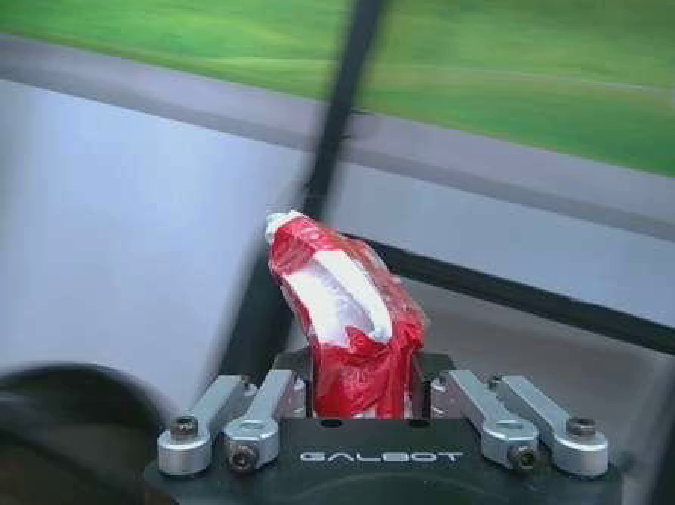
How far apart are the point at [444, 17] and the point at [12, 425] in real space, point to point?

approximately 78.3 centimetres

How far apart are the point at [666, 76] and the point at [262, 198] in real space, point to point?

approximately 62.1 centimetres

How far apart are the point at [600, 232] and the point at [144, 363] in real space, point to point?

approximately 76.6 centimetres

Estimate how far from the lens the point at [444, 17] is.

approximately 89.0 centimetres

